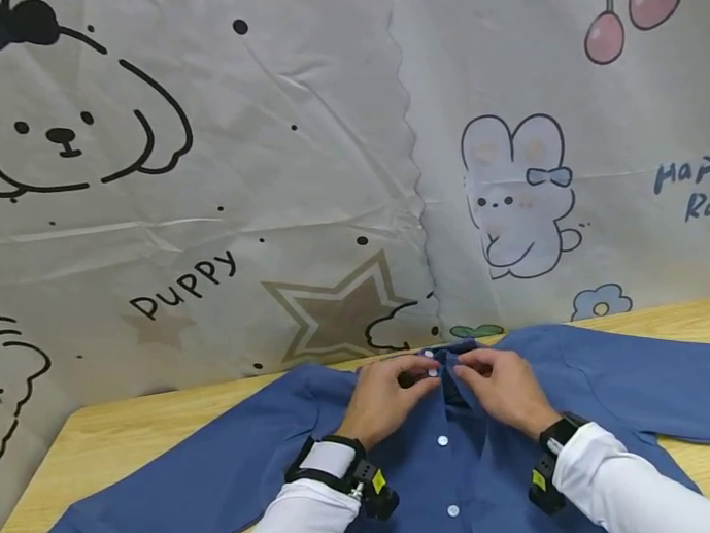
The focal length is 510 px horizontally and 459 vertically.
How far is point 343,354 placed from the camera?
74.5cm

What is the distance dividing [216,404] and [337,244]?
310 millimetres

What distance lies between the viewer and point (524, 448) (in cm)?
53.6

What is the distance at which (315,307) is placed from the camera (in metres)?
0.685

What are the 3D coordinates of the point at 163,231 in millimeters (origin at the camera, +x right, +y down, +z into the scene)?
(-212, -42, 611)

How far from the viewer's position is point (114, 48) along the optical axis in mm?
504

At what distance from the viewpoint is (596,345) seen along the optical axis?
64.8 cm

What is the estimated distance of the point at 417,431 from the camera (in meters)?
0.580

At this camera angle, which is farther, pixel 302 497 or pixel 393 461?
pixel 393 461

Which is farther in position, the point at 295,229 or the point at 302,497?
the point at 295,229

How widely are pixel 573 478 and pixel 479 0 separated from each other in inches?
18.97

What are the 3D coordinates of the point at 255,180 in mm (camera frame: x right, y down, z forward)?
(-107, -104, 594)

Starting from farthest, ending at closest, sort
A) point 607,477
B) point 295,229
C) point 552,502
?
point 295,229
point 552,502
point 607,477

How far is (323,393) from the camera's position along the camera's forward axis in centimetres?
66.9

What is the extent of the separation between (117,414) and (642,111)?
0.801 meters

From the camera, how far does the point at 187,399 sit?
2.451 ft

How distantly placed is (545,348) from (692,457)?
21.7 cm

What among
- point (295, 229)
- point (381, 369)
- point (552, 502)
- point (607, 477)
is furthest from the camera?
point (295, 229)

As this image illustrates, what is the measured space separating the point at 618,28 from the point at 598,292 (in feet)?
1.242

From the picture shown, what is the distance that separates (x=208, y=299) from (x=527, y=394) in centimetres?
41.9

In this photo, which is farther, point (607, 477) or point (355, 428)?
point (355, 428)

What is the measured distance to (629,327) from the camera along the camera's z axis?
2.245ft

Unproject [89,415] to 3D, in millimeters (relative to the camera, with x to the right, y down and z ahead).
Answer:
(-371, 235, 762)
